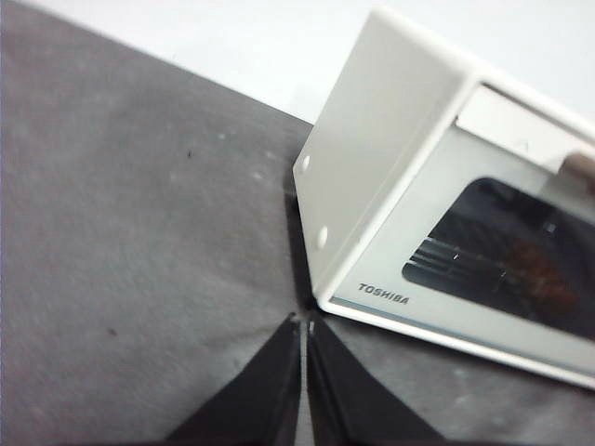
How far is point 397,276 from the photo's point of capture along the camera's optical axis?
0.289 meters

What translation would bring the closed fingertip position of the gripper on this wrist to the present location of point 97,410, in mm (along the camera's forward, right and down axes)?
(70, -99, 63)

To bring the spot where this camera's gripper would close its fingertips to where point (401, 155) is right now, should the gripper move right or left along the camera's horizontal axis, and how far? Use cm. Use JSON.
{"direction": "right", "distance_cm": 5.7}

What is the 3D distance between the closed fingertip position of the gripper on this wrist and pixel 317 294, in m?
0.165

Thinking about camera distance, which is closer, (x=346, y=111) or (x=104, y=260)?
(x=104, y=260)

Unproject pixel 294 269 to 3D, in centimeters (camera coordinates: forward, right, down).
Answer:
(36.6, -0.9, 4.0)

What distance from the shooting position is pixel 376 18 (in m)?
0.370

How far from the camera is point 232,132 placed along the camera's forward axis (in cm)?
54.7

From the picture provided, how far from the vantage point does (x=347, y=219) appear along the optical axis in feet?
0.946

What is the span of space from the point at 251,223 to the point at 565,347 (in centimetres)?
29.3

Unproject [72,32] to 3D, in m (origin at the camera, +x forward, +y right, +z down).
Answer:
(0.568, -0.311, -0.256)

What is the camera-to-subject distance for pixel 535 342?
351 mm

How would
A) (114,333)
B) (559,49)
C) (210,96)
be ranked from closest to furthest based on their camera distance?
(114,333) < (210,96) < (559,49)

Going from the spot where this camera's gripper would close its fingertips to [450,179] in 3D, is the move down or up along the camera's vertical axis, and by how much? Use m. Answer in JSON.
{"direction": "up", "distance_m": 0.052}

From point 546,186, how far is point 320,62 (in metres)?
0.499

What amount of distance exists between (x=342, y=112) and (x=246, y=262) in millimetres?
154

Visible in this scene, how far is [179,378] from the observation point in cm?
23.6

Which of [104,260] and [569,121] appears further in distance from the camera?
[104,260]

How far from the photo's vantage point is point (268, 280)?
1.114 feet

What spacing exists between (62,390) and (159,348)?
5.3 cm

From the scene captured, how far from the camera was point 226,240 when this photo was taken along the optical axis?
357 mm

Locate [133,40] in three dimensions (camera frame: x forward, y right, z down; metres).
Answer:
(0.644, -0.259, -0.278)

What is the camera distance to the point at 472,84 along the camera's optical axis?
214 mm

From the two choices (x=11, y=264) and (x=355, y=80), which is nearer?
(x=11, y=264)

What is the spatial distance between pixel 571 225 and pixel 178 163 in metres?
0.339

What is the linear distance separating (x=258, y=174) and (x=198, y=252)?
0.176 metres

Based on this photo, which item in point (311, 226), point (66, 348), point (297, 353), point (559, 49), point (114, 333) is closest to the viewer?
point (297, 353)
